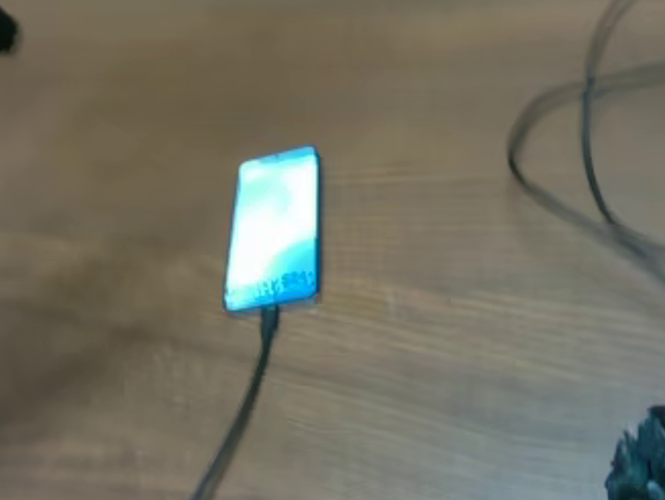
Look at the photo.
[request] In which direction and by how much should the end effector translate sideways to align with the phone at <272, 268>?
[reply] For the phone at <272, 268>: 3.5 cm left.
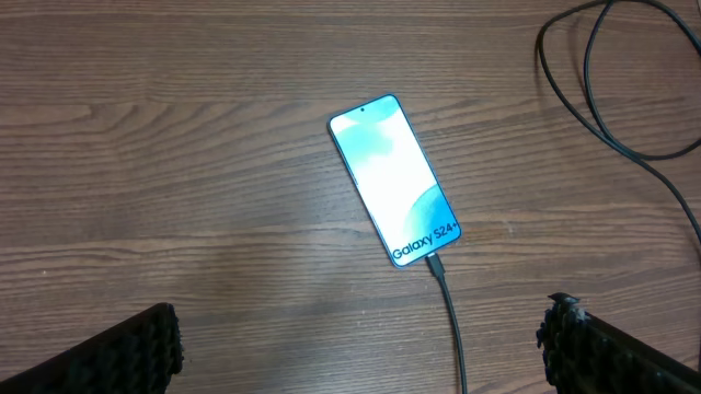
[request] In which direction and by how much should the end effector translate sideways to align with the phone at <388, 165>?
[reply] For the phone at <388, 165>: 3.6 cm right.
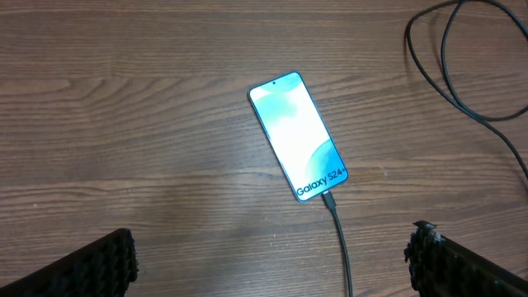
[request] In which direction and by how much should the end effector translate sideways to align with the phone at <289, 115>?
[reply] For the phone at <289, 115>: 3.1 cm right.
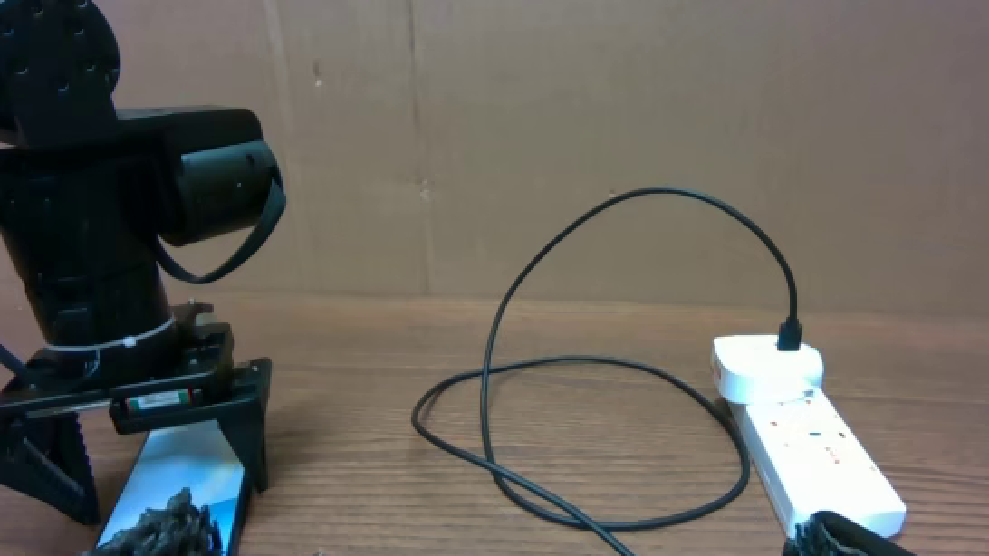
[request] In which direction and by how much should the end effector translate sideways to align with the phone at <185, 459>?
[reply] For the phone at <185, 459>: 20.6 cm left.
